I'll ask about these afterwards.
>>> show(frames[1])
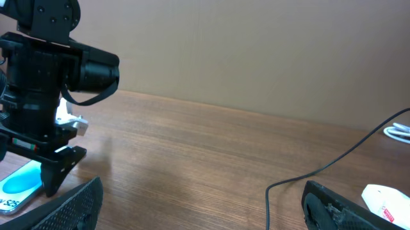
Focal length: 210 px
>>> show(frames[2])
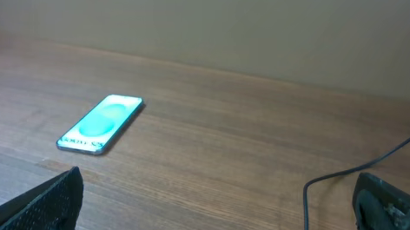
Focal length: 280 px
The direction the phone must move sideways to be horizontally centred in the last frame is right.
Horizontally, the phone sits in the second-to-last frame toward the left.
